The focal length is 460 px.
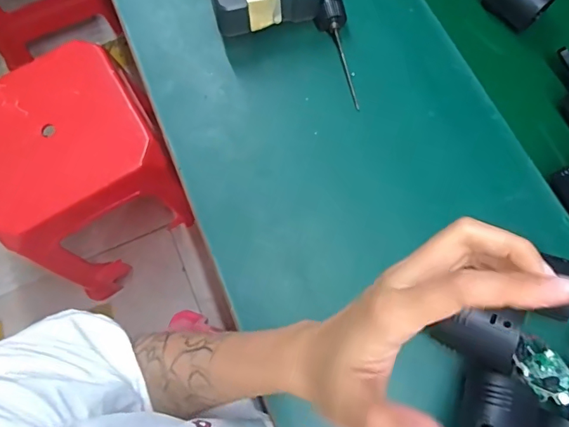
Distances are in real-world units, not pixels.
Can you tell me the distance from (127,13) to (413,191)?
0.39 metres

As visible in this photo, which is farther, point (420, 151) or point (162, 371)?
point (420, 151)

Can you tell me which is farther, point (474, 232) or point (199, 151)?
point (199, 151)

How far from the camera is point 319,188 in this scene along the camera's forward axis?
21.26 inches

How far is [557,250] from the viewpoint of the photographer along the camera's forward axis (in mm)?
471

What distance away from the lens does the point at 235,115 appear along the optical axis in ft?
1.72

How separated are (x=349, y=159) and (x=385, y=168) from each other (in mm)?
43

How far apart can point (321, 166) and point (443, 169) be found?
0.14m

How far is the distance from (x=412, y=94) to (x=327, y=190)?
0.15 metres

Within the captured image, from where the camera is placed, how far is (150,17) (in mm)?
523

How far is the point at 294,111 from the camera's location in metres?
0.53

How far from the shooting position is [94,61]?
81.4cm

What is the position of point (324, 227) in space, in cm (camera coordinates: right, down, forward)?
(4.6, 1.3, 53.9)

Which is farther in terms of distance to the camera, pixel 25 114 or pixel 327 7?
pixel 25 114

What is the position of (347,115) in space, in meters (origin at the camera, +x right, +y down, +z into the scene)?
(0.074, -0.117, 0.530)

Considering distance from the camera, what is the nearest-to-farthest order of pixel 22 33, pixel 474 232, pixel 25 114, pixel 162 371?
1. pixel 474 232
2. pixel 162 371
3. pixel 25 114
4. pixel 22 33

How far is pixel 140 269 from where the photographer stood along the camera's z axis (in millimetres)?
1189

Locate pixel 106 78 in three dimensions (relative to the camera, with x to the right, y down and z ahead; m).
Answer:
(-0.325, -0.249, 0.821)

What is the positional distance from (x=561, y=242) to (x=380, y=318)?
342 millimetres

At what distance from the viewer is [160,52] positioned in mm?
514

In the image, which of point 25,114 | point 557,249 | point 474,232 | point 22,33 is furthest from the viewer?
point 22,33

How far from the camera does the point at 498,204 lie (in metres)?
0.48

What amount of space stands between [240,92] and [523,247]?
380 mm
